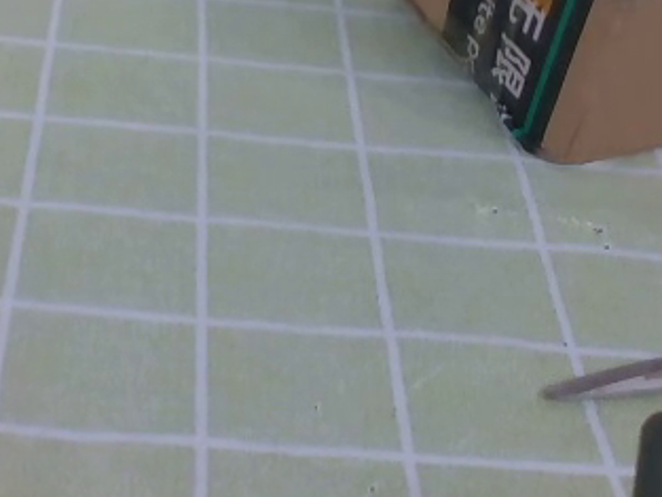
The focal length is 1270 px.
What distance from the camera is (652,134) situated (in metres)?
0.40

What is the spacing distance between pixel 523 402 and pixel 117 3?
19.9cm

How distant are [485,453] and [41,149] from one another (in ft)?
0.50

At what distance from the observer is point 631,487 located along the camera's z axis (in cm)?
30.0

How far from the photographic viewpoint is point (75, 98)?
37.9cm

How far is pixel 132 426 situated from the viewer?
28.8 cm

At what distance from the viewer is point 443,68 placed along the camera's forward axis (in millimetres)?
424

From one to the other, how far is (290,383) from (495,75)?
146 mm

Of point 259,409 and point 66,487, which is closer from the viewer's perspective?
point 66,487

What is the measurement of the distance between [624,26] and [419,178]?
0.07m

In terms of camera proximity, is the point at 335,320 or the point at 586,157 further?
the point at 586,157

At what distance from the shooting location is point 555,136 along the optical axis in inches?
15.24

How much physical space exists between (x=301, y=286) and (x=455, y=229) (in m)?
0.05

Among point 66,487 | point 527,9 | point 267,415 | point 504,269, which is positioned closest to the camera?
point 66,487

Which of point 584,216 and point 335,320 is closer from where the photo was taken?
point 335,320

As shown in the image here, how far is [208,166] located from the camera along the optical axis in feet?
1.20

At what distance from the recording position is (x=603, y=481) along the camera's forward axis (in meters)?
0.30

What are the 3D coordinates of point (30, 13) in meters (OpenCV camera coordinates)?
(-0.097, -0.076, 0.409)

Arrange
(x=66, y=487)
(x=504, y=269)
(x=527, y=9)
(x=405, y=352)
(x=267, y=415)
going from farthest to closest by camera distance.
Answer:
(x=527, y=9), (x=504, y=269), (x=405, y=352), (x=267, y=415), (x=66, y=487)

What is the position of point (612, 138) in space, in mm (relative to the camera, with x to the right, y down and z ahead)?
(84, -33, 392)

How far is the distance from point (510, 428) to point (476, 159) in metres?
0.11

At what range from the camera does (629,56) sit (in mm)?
370

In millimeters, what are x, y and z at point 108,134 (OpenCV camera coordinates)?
(-65, -33, 368)
